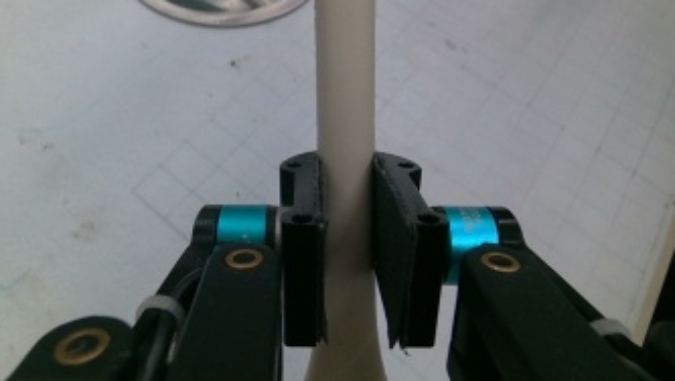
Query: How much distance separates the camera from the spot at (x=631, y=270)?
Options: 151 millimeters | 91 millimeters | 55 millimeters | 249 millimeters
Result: 249 millimeters
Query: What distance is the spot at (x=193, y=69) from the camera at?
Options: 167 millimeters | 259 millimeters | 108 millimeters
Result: 259 millimeters
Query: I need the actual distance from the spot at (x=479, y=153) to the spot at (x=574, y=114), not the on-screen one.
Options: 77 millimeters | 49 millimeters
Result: 77 millimeters
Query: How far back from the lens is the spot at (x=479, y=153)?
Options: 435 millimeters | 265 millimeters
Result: 265 millimeters
